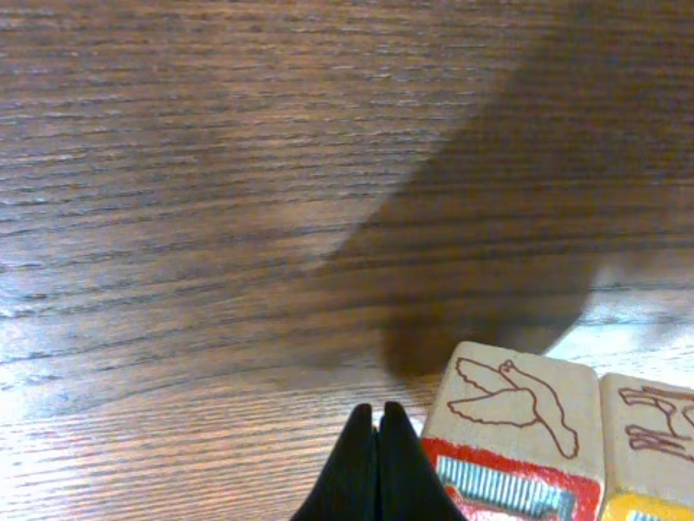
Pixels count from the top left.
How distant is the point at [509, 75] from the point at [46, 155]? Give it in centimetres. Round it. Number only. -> 8
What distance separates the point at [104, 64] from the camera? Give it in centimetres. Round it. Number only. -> 7
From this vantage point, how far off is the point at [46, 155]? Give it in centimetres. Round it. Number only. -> 8
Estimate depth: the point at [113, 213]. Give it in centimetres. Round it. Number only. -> 8
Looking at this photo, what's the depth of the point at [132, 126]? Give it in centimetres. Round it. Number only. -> 8
